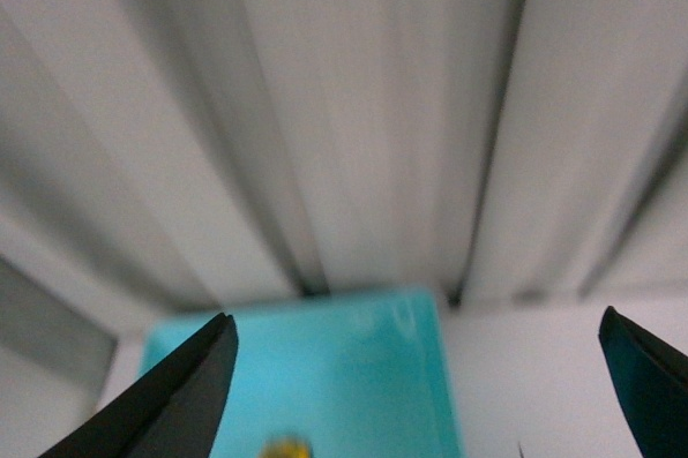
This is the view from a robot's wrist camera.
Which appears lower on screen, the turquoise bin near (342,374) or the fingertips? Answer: the turquoise bin near (342,374)
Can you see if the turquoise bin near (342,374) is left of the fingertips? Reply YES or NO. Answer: YES
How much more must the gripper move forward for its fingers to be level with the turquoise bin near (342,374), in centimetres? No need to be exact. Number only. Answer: 23
